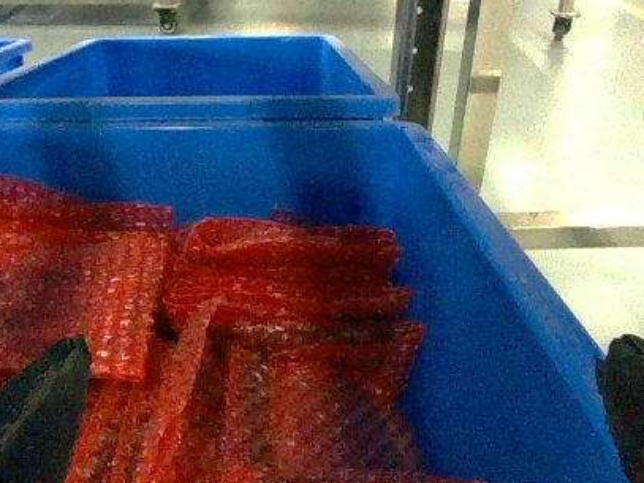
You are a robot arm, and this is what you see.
Of point (x=187, y=466) and point (x=358, y=192), which lies nearer to the camera?
point (x=187, y=466)
Estimate depth: point (x=481, y=34).
approx. 726 mm
At what distance from the camera does point (x=401, y=94) appear?
approx. 782 mm
Between point (x=225, y=146) and point (x=109, y=266), what's closest to the camera?
point (x=109, y=266)
